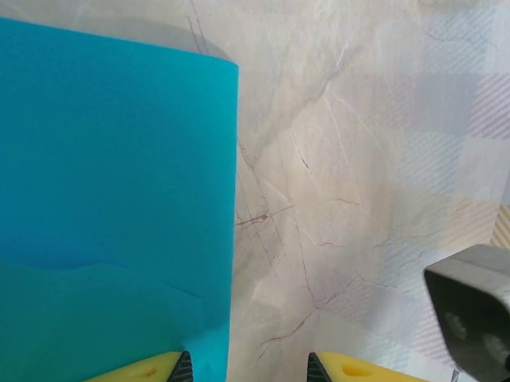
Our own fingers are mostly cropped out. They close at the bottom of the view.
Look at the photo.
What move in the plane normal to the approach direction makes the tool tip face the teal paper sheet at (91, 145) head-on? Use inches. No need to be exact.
Left 1 inch, then up 2 inches
